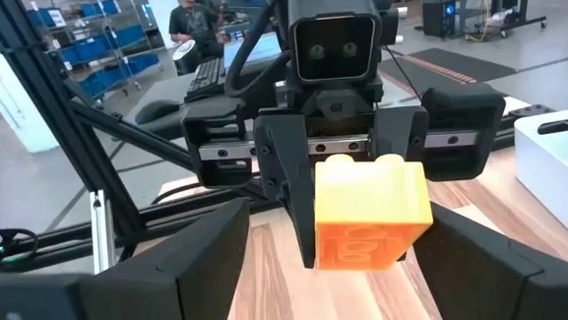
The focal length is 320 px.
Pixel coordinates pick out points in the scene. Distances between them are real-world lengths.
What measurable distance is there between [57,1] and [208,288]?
5.955m

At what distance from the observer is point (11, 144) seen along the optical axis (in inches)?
178.86

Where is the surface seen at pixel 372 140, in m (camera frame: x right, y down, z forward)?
(0.049, -0.011, 0.173)

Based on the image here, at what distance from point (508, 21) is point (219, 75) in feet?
15.429

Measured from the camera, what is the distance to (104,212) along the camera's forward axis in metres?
0.464

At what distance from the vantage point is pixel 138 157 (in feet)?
10.467

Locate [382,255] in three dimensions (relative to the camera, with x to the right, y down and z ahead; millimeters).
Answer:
(33, 32, 105)

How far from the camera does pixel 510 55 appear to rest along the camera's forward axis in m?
3.414

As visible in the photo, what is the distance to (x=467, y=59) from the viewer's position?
362.0 cm

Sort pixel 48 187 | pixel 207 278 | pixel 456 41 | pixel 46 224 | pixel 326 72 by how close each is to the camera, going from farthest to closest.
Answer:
pixel 456 41 → pixel 48 187 → pixel 46 224 → pixel 326 72 → pixel 207 278

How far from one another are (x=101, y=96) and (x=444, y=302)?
5.854m

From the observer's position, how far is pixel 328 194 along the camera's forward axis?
0.303 ft

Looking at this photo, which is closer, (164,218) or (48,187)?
(164,218)

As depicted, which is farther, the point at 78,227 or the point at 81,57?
the point at 81,57

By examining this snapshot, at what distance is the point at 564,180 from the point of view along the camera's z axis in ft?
1.103

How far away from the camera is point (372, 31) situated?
169 millimetres

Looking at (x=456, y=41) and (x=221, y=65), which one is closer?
(x=221, y=65)

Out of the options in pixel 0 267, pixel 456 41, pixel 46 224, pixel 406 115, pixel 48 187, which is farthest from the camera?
pixel 456 41

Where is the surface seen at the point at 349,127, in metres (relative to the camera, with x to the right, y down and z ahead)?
(0.041, -0.020, 0.195)

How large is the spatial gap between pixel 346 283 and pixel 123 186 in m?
0.351

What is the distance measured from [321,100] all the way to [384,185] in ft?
0.356

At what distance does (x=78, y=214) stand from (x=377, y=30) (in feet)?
9.198

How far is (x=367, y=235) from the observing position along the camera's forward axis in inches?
3.68
